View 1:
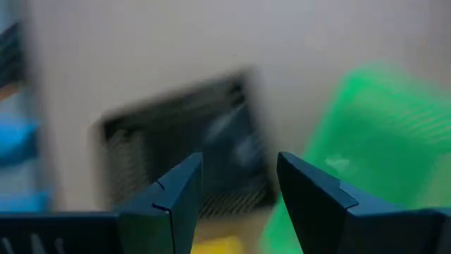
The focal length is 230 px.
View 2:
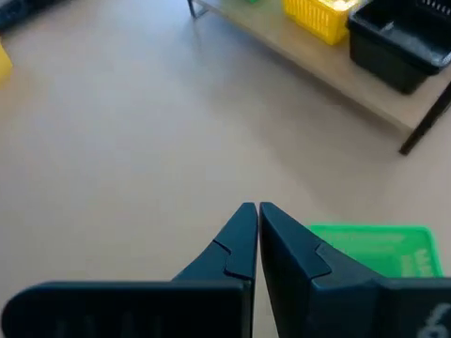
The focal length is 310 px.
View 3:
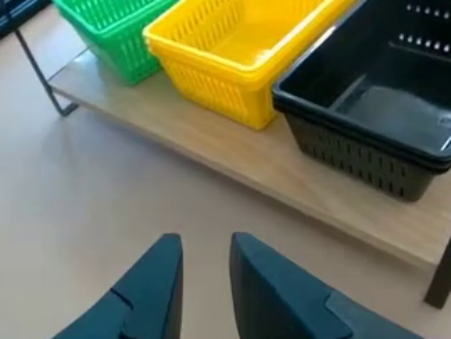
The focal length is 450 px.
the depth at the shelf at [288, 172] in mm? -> 345
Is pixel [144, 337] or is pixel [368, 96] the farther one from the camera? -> pixel [368, 96]
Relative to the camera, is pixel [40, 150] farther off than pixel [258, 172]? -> Yes.
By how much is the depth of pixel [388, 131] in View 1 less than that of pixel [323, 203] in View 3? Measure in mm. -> 119
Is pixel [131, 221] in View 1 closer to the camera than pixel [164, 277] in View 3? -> Yes.
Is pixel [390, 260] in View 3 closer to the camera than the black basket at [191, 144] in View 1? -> No.
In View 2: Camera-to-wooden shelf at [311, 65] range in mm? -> 395
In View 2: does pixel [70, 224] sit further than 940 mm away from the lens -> No.
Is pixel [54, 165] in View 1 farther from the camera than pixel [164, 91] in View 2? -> No.
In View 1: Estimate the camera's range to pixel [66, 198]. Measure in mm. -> 307
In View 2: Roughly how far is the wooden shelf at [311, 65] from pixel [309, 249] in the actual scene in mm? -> 371
